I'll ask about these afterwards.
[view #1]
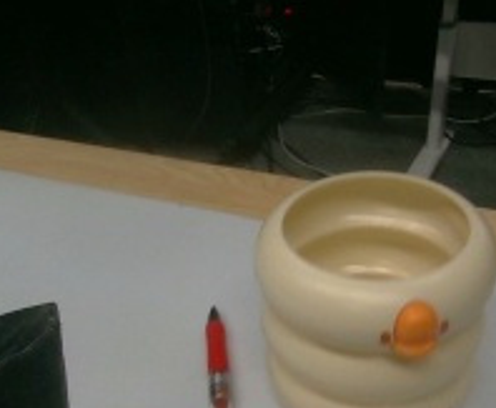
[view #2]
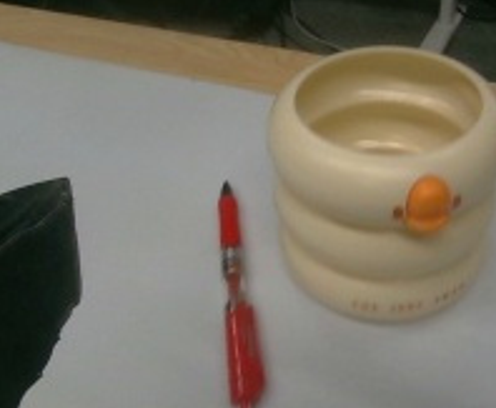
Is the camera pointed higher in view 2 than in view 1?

No

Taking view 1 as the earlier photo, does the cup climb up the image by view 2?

Yes

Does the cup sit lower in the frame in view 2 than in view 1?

No

